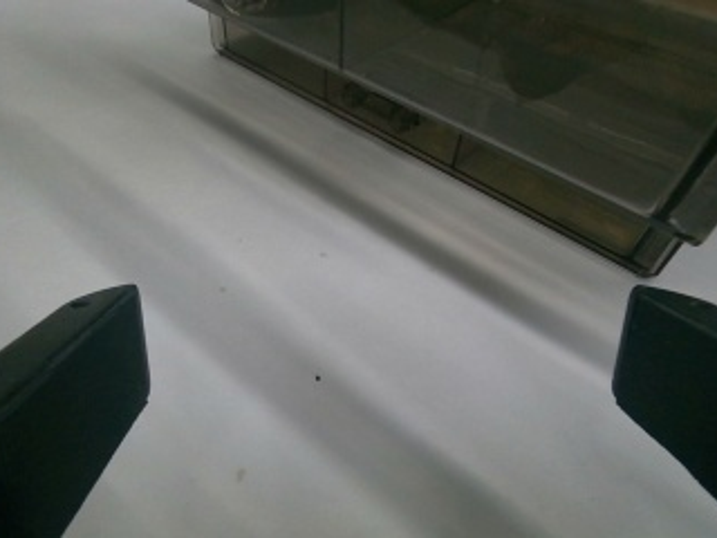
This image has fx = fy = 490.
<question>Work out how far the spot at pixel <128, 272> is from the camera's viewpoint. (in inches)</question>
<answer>6.0</answer>
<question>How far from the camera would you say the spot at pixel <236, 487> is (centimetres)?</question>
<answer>11.2</answer>
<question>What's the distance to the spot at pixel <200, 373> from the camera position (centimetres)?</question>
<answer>13.1</answer>
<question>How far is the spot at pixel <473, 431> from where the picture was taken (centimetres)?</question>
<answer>12.7</answer>
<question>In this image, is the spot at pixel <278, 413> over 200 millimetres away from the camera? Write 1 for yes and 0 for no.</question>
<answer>0</answer>
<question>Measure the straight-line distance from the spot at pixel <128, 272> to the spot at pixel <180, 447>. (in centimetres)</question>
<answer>6.3</answer>
